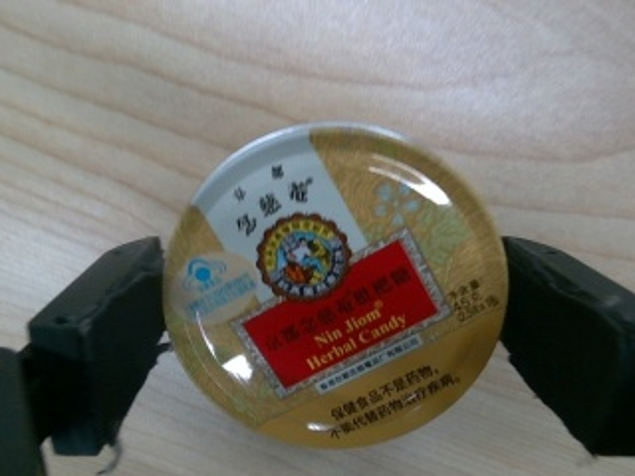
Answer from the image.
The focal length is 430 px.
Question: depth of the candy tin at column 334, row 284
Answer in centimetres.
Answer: 7.6

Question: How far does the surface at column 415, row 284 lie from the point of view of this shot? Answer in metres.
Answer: 0.077

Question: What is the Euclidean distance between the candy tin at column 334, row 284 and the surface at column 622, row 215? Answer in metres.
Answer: 0.084

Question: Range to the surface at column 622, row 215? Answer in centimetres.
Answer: 11.3

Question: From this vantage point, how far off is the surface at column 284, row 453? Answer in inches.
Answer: 5.1

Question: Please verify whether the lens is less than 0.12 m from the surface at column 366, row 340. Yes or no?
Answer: yes

